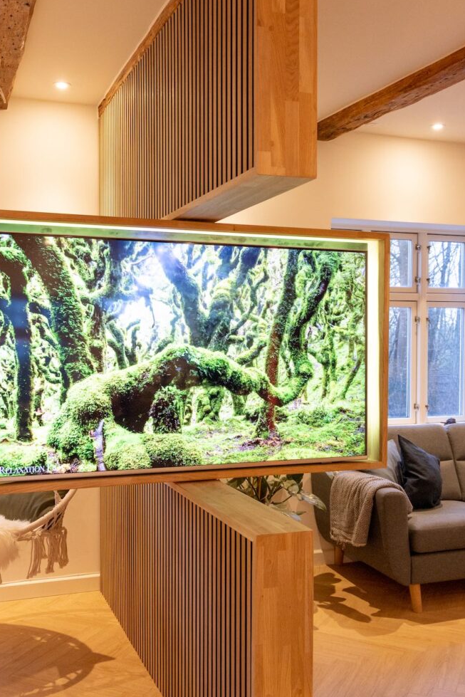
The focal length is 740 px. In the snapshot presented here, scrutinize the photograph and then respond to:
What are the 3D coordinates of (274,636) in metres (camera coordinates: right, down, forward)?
(0.11, 0.78, 1.99)

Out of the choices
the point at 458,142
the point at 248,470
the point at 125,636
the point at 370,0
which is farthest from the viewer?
the point at 458,142

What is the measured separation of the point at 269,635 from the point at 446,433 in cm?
294

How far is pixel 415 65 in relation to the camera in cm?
358

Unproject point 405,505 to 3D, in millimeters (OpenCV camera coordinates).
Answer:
(864, 785, 3722)

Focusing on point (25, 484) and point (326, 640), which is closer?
point (25, 484)

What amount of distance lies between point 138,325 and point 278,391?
48cm

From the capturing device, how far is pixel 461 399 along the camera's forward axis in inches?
211

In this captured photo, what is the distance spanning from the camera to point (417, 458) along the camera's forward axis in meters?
4.17

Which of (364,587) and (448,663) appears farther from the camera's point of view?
(364,587)

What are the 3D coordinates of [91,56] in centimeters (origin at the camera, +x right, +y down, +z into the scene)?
(-64, -131, 333)

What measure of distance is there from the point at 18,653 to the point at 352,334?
2107mm

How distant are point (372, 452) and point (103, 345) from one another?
0.95 metres

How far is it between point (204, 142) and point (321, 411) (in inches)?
35.9

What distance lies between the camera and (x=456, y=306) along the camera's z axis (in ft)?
17.5

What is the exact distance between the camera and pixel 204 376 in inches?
88.5

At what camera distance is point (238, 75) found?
2056mm

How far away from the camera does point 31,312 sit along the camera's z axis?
208cm

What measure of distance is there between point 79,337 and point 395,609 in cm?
254

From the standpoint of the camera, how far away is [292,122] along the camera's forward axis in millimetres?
1974

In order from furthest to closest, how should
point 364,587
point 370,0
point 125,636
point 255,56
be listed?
point 364,587, point 125,636, point 370,0, point 255,56

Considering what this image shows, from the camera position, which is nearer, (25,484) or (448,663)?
(25,484)

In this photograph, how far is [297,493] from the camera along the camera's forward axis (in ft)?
12.6
